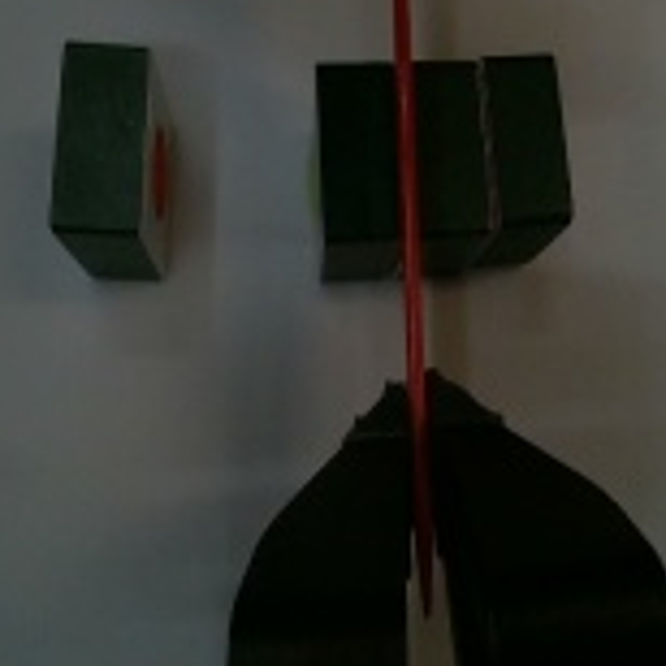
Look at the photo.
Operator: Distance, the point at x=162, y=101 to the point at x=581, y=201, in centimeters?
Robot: 11.9 centimeters
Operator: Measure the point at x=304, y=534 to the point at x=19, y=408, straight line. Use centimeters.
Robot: 11.9 centimeters
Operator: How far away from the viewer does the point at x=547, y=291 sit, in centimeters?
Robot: 18.6 centimeters
